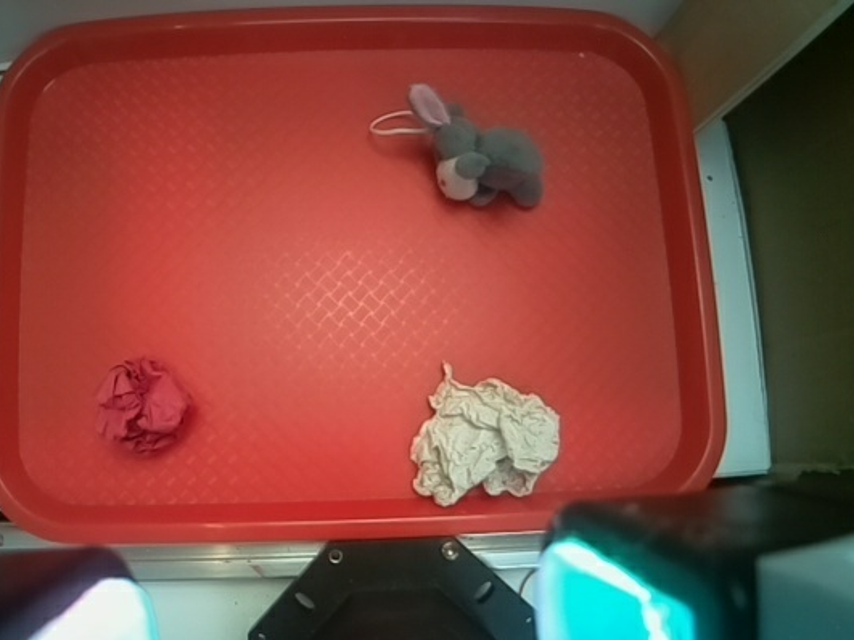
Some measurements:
How much is the width of the red cloth wad seen at column 142, row 402? Answer: 5.1 centimetres.
need distance the white paper wad seen at column 488, row 436 to the gray animal seen at column 484, row 161 Answer: 15.8 centimetres.
Find the real distance, not the image one, between the red cloth wad seen at column 142, row 402 and the red tray seen at column 344, row 290. Answer: 13.3 centimetres.
Give me the depth of the red tray. Answer: 31.7 centimetres.
